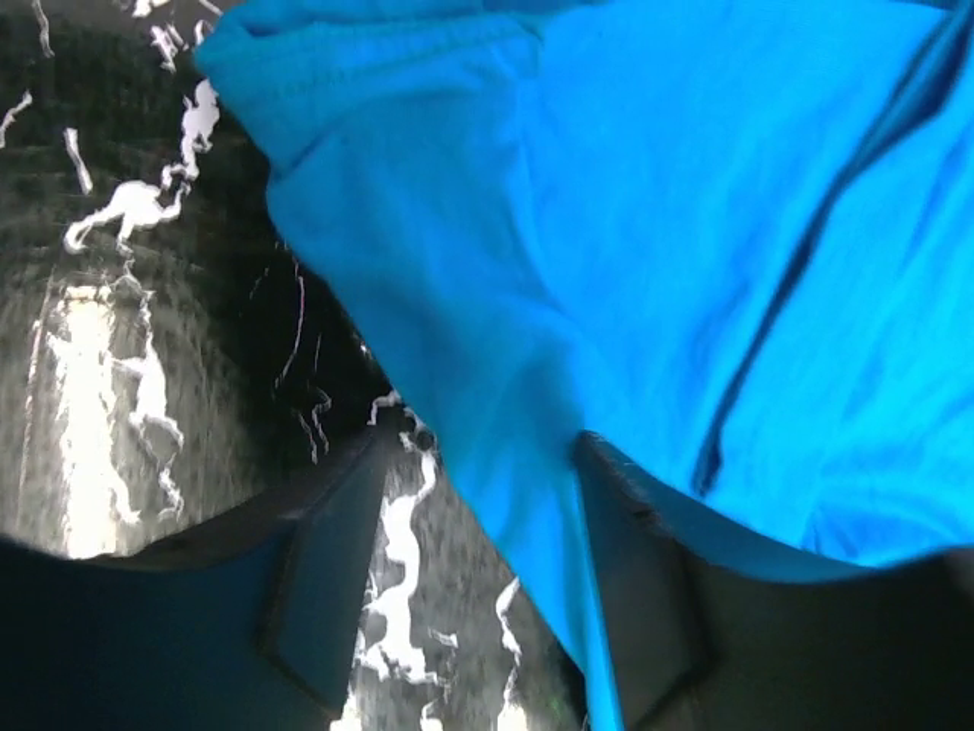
<question>What's the approach distance from the fingertips to the blue cloth at (671, 229)?
A. 4.8 cm
B. 14.8 cm
C. 7.0 cm
D. 10.2 cm</question>
<answer>A. 4.8 cm</answer>
<question>Please report the left/right offset of the blue cloth at (671, 229) from the gripper.
A. left: 5.0 cm
B. right: 5.0 cm</question>
<answer>B. right: 5.0 cm</answer>
